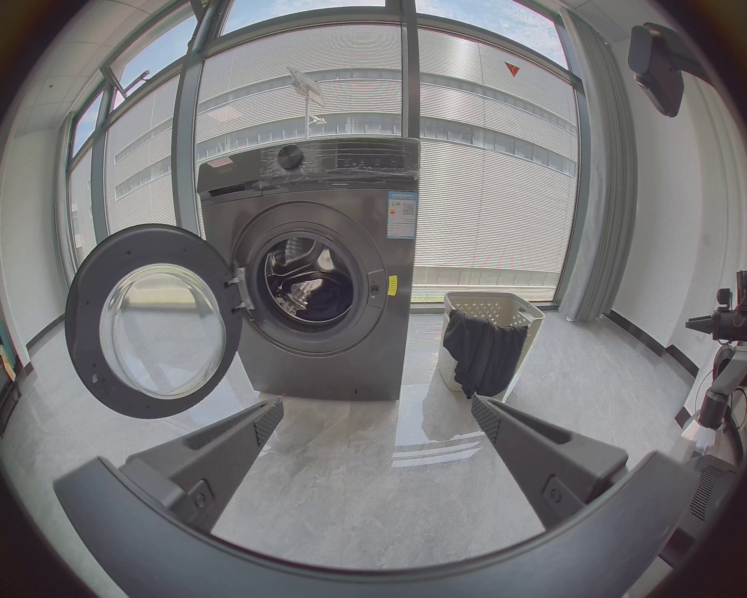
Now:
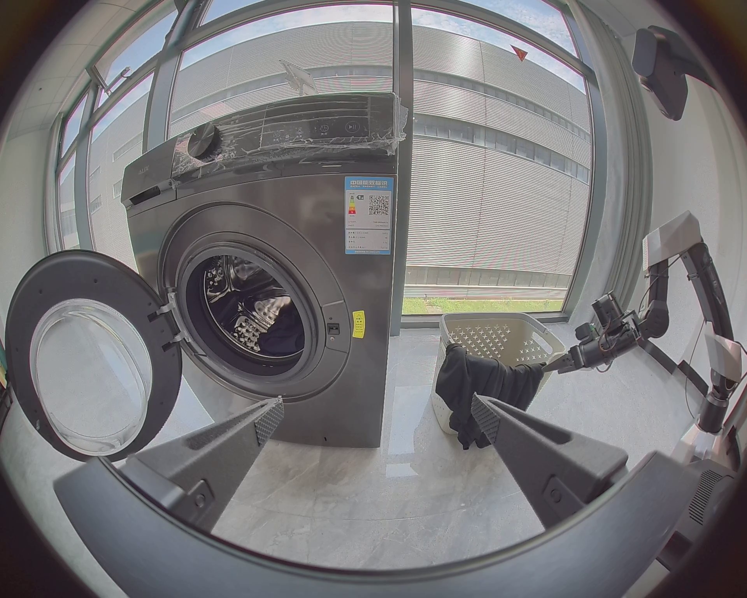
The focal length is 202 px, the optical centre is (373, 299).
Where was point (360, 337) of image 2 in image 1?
[392, 295]
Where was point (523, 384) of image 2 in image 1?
[510, 340]
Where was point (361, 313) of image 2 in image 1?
[394, 277]
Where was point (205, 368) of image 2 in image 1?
[260, 332]
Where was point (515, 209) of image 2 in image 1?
[507, 209]
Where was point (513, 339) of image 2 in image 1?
[503, 314]
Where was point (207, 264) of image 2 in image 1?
[277, 246]
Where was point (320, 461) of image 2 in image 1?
[349, 413]
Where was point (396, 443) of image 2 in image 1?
[411, 398]
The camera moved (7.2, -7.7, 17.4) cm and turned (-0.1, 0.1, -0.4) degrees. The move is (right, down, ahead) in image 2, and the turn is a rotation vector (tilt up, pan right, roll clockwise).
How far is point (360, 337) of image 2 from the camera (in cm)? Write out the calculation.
In image 1: (392, 295)
Lens distortion: small
With the camera's turn undone = (392, 295) rotated by (0.1, -0.1, 0.4) degrees = (392, 295)
Shift in y = 295 − 337 = -42 px
Pixels from centre = 295 − 299 = -4 px
Depth = (focal length × move down − pixels from centre × move ahead) / shift = (202 × (-7.7) − (-4) × 17.4) / (-42) = (-1555.4 − (-69.6)) / (-42) = -1485.8 / (-42) = 35.4 cm
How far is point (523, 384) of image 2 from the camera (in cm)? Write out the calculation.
In image 1: (510, 340)
Lens distortion: too large to triangulate
Depth ≈ 42.6 cm
